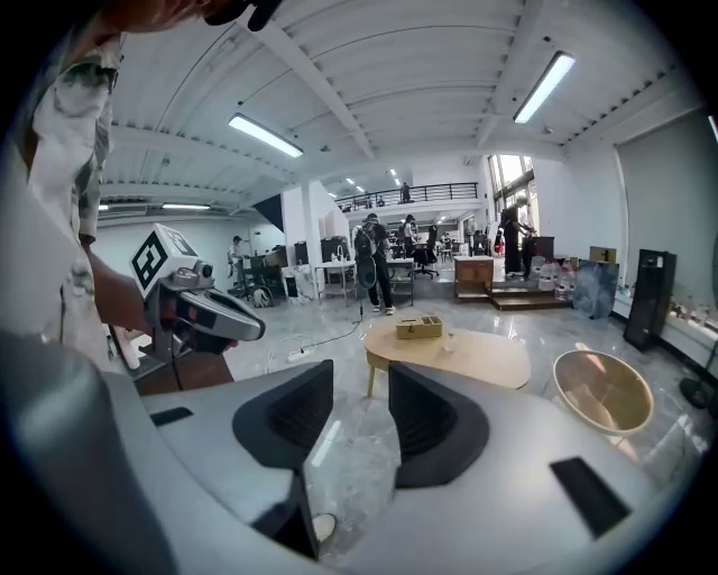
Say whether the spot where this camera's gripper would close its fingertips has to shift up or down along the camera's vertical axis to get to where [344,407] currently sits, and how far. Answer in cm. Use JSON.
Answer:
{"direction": "down", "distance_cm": 84.1}

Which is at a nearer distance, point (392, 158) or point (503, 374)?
point (503, 374)

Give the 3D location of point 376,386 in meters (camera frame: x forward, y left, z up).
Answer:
(1.239, -0.119, -0.837)

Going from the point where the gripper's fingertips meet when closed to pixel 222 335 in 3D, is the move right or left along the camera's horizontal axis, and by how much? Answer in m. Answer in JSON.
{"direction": "left", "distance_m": 0.152}

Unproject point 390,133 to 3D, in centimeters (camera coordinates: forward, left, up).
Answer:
(226.4, -48.9, 249.4)

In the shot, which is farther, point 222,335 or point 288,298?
point 288,298

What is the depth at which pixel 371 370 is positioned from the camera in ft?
3.651

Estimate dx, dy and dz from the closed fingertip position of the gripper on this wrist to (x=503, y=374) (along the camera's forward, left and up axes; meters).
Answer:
(0.509, -0.688, -0.388)

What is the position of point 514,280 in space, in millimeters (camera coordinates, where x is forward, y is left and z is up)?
(2711, -3046, 53)

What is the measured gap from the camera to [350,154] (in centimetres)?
287.6

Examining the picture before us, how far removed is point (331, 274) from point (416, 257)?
1964 millimetres

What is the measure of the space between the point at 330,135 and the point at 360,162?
861 mm

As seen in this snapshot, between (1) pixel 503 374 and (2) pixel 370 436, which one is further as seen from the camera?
(2) pixel 370 436

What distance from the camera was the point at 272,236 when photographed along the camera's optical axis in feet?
20.652

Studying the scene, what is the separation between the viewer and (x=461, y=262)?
254.6 centimetres

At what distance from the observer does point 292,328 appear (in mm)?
2388

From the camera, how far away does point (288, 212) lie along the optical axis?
4.039 m

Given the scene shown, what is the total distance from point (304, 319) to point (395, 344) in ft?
6.752

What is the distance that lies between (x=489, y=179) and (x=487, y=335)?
841.4cm

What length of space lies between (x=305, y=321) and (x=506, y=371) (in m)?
2.555

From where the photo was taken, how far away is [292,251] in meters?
4.213

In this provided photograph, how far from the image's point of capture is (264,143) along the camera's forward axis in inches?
81.06

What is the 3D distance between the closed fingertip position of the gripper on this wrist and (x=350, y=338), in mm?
2031

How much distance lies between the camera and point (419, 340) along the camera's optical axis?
3.397 feet

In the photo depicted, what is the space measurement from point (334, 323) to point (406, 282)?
58.31 inches

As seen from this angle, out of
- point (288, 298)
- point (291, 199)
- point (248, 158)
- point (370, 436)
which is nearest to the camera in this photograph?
point (370, 436)

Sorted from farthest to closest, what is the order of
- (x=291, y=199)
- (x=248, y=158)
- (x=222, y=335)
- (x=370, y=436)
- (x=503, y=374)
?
(x=291, y=199) → (x=248, y=158) → (x=370, y=436) → (x=503, y=374) → (x=222, y=335)
